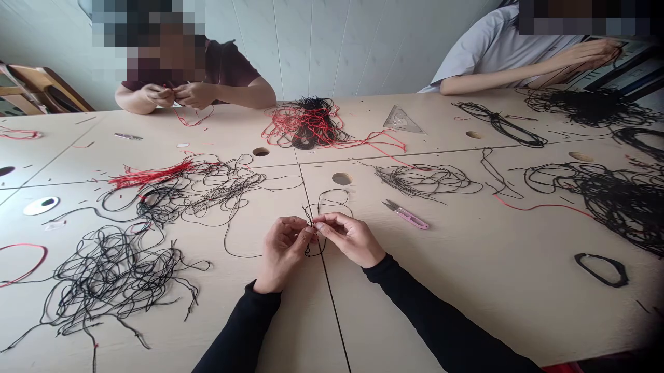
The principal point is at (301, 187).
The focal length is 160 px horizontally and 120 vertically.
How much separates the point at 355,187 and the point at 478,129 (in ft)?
1.83

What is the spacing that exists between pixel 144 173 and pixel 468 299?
766 millimetres

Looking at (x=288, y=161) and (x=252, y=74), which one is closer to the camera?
(x=288, y=161)

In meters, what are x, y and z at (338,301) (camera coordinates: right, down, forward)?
(0.063, 0.256, 0.276)

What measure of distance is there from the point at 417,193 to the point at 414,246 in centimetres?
16.7

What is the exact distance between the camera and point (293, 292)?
0.838 ft

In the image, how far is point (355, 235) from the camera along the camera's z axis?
10.10 inches

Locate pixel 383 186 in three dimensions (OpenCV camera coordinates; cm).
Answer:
(20.3, -0.4, 40.1)

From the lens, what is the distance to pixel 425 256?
0.955 ft

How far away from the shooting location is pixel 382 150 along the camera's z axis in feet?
1.60

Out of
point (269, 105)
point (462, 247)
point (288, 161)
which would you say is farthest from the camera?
point (269, 105)

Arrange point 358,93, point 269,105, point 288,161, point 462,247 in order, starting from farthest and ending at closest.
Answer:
point 358,93, point 269,105, point 288,161, point 462,247

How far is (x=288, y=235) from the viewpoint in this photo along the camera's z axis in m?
0.29

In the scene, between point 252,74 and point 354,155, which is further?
point 252,74

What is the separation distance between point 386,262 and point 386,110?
0.72 meters

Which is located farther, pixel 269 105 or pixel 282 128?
pixel 269 105

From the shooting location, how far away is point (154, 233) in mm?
336

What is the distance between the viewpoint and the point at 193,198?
15.27 inches

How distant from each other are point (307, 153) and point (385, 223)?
31.6 centimetres

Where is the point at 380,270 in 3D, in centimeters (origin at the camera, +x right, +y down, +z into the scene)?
(11.2, 15.5, 22.9)

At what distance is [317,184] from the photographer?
1.336 feet

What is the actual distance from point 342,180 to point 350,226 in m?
0.18

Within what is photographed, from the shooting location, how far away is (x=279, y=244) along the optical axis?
9.90 inches
